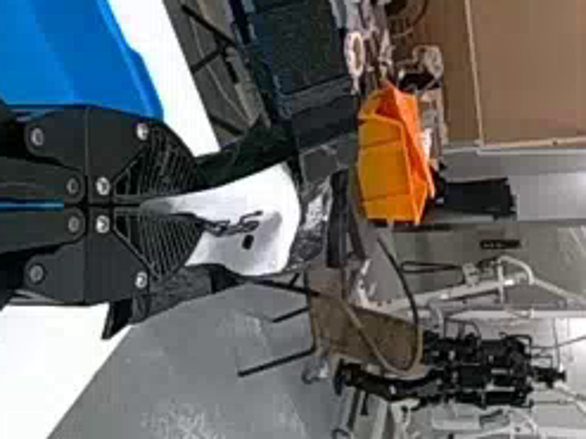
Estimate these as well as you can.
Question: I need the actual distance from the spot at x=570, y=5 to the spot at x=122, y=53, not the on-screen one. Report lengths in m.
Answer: 3.33 m

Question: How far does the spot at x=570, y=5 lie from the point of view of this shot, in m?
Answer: 2.96 m

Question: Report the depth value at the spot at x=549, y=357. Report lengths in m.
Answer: 3.07 m

